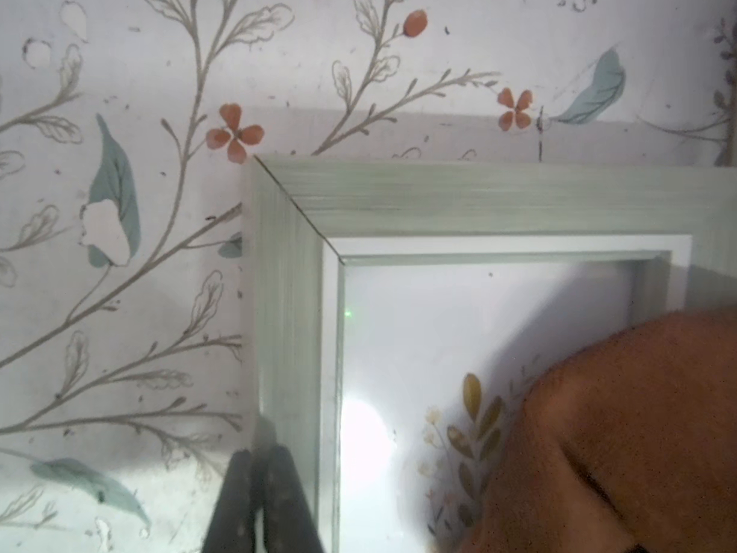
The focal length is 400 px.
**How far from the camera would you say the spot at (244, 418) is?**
~10.9 centimeters

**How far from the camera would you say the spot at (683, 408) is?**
~12.0 centimeters

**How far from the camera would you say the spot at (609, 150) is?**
~13.9 centimeters

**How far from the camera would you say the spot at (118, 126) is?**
~8.2 centimeters

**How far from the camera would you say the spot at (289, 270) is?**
~9.5 centimeters

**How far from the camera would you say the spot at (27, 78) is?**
~7.2 centimeters

